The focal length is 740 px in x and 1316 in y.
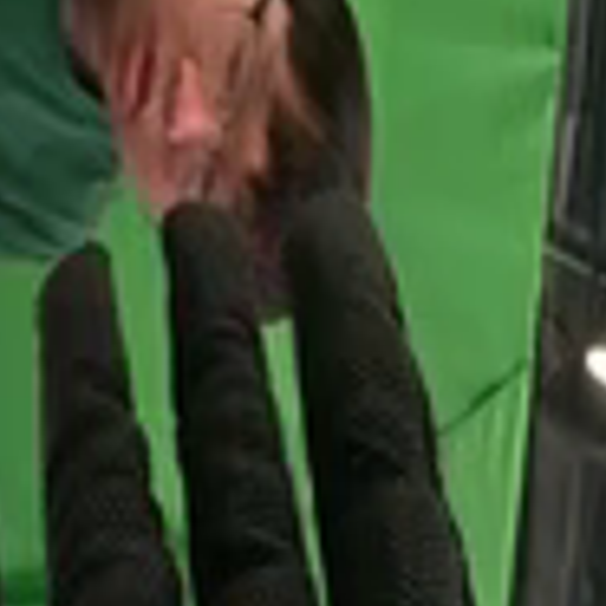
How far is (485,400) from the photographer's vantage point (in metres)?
1.597

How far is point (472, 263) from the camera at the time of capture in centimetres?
157.9

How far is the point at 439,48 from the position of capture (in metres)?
1.522

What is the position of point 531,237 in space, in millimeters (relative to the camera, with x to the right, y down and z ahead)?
(457, -73, 1594)

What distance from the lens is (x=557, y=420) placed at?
2.948 m

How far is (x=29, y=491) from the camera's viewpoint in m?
1.373

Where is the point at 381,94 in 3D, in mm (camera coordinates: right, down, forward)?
(147, -231, 1507)

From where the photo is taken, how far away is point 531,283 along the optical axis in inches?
63.02

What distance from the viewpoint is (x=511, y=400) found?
5.277 feet

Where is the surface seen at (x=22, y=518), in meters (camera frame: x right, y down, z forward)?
(-0.550, 0.237, 1.374)

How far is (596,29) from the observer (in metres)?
2.939

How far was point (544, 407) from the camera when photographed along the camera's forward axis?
3026 millimetres
